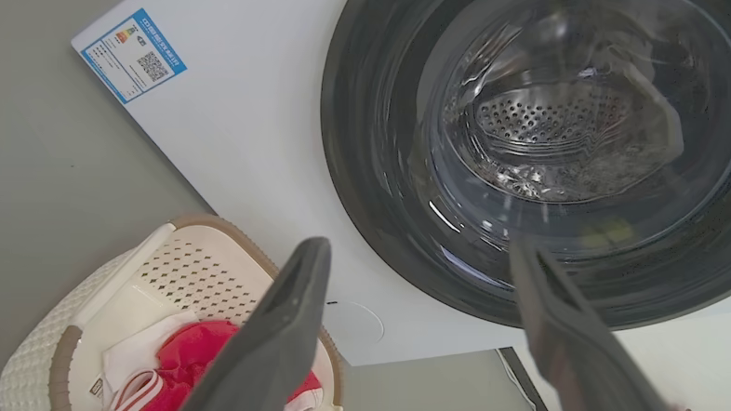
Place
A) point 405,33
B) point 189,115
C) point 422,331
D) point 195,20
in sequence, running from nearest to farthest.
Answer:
point 405,33 → point 195,20 → point 189,115 → point 422,331

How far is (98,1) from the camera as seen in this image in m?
0.586

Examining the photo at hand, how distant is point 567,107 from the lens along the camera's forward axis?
0.453 meters

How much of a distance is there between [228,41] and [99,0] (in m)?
0.244

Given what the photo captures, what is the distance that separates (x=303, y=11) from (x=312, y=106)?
9.7 cm

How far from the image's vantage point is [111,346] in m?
0.500

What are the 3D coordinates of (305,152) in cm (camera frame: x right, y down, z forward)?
(-6.7, -6.0, 52.5)

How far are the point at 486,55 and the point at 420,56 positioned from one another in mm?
66

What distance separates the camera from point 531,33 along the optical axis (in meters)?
0.399

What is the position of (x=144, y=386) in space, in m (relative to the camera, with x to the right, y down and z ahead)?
(-0.217, 0.178, 0.487)

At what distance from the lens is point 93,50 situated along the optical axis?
52.4cm

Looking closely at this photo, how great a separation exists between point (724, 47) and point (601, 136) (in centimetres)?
14.6

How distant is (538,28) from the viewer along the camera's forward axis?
15.47 inches

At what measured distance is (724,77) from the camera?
350 mm

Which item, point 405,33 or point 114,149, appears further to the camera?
point 114,149

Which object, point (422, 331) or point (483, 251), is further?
point (422, 331)

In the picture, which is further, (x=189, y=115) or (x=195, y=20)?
(x=189, y=115)

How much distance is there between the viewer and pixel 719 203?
1.319 ft

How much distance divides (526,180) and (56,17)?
568 millimetres

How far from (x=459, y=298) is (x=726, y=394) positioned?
119.5 cm

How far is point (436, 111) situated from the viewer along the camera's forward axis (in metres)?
0.459

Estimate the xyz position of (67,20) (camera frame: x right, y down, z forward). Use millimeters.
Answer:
(-341, -213, 549)

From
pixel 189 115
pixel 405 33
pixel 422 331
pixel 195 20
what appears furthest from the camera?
pixel 422 331
